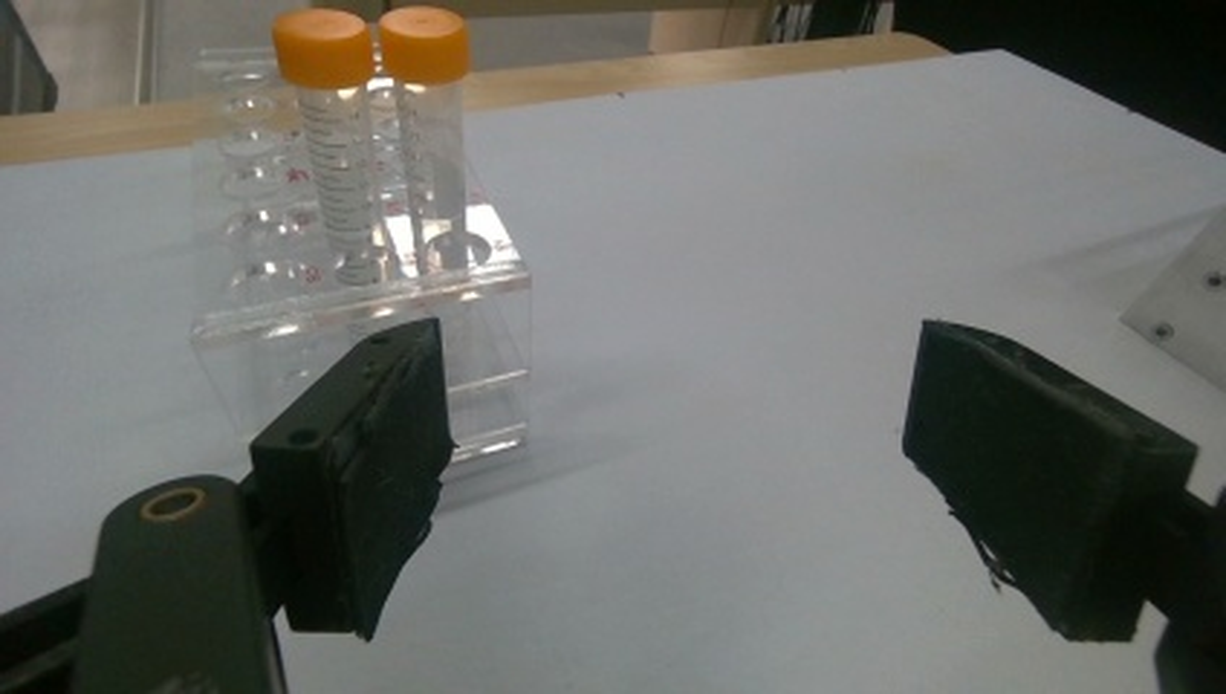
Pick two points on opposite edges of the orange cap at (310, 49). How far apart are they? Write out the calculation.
True size ≈ 2.0 cm
Opposite edges: (276, 49), (371, 49)
Size in the image = 371 - 276 = 95 px
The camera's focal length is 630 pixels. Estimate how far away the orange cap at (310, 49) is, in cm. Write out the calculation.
Distance = focal length × true size / size in the image = 630 × 2.0 / 95 = 13.3 cm
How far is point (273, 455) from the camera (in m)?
0.063
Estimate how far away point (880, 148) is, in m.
0.399
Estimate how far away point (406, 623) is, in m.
0.167
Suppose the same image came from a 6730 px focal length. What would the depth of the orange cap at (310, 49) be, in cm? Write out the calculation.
Distance = focal length × true size / size in the image = 6730 × 2.0 / 95 = 141.7 cm
